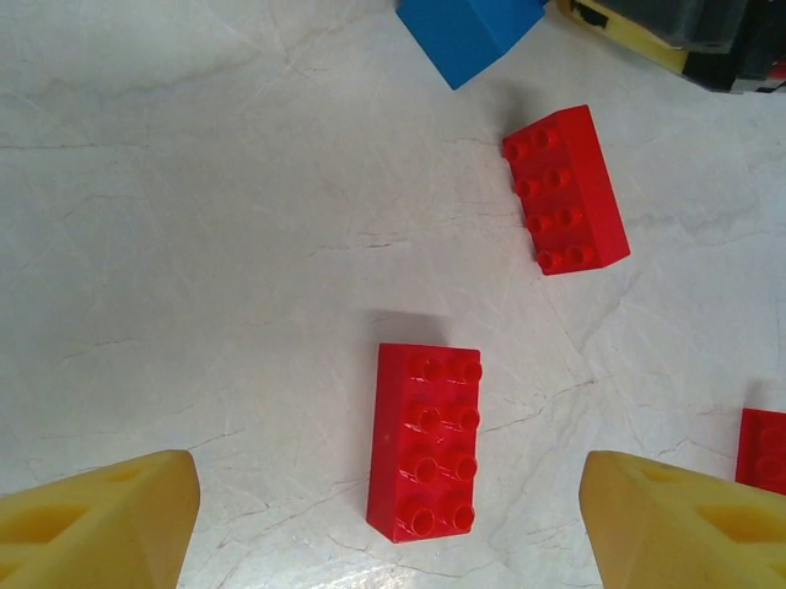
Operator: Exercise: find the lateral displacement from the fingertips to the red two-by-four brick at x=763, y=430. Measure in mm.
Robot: right by 219 mm
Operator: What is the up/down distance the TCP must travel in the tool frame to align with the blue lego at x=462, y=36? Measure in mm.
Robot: up by 81 mm
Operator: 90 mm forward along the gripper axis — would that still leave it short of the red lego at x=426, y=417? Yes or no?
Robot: no
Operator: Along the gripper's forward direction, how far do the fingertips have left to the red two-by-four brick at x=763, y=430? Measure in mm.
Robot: about 147 mm
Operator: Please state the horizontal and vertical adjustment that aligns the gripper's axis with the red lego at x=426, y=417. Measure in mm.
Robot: right by 13 mm, down by 34 mm
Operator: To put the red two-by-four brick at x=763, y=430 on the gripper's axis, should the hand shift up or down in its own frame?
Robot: down
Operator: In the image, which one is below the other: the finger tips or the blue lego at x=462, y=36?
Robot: the finger tips
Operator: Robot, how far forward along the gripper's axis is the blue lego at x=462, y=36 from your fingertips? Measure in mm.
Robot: about 132 mm
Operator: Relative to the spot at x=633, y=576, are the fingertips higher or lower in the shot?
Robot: higher
